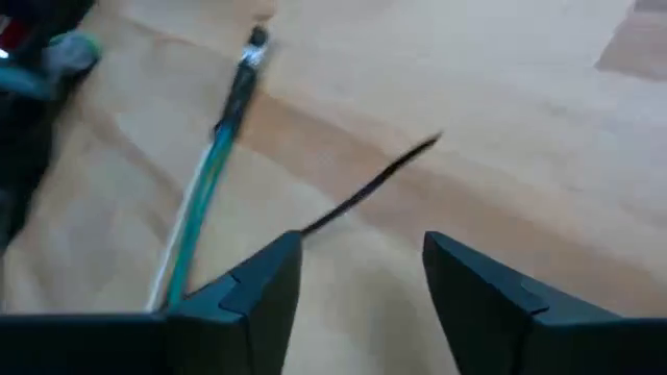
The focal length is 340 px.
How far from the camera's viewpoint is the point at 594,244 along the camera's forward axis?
9.8 centimetres

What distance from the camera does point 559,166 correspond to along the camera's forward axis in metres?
0.110

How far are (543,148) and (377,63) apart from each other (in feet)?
0.277

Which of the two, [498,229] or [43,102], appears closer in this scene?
[498,229]

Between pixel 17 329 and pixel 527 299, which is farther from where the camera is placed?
pixel 527 299

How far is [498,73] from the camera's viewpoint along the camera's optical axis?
13.2 cm

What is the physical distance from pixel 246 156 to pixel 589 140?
0.151 metres

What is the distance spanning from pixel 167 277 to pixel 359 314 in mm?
115

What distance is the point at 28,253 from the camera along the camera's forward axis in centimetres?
27.2

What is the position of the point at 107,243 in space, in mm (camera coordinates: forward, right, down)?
(222, -149, 36)

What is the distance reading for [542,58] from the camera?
0.125 meters

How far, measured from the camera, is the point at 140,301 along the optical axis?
18.6cm

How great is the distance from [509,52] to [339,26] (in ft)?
0.302

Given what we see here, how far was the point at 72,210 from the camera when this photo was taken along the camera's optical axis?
10.28 inches

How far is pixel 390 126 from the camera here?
0.147 meters

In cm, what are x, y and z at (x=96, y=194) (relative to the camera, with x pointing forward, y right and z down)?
(25.1, -17.8, 0.4)

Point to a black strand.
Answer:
(371,182)

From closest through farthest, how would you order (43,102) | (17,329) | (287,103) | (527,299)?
(17,329) < (527,299) < (287,103) < (43,102)
